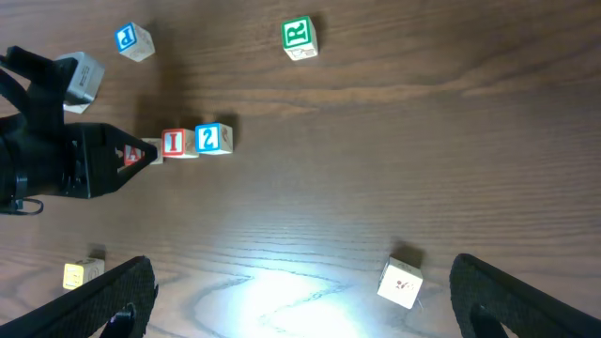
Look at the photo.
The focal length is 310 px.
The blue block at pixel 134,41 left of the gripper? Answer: yes
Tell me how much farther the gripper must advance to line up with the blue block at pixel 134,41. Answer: Along the tool axis, the blue block at pixel 134,41 sits beyond the tool tip by 12.3 in.
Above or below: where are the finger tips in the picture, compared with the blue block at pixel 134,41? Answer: In the picture, the finger tips are below the blue block at pixel 134,41.
